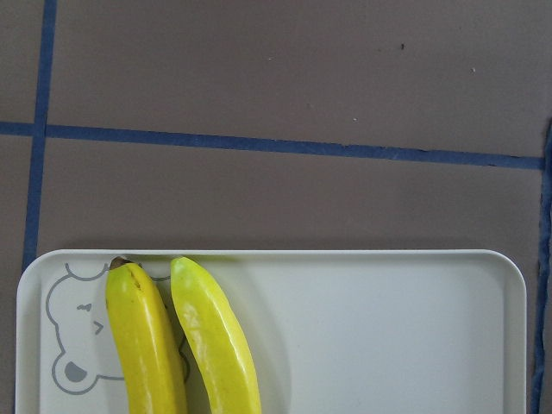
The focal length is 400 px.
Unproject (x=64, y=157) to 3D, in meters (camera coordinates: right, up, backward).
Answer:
(-0.163, 0.040, -0.309)

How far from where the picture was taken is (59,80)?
0.310 meters

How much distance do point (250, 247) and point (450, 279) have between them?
159 millimetres

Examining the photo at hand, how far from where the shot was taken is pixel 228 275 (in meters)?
0.309

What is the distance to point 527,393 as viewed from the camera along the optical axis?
316mm

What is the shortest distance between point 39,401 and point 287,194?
0.245m

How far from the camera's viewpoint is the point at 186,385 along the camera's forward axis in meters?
0.306

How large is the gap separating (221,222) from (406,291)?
0.507 feet

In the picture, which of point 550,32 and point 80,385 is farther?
point 550,32

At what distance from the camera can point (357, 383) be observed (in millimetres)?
311

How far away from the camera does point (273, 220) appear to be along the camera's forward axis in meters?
0.313

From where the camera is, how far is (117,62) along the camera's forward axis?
1.023 ft

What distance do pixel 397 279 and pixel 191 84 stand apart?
222 millimetres

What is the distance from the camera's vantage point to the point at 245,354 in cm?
28.1

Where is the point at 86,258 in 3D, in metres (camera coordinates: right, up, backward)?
(-0.144, -0.037, -0.304)

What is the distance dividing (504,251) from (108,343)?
318 millimetres

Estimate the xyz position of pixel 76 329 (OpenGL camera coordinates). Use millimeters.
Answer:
(-152, -91, -304)

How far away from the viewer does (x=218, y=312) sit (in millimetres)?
278

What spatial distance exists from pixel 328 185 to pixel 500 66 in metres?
0.170
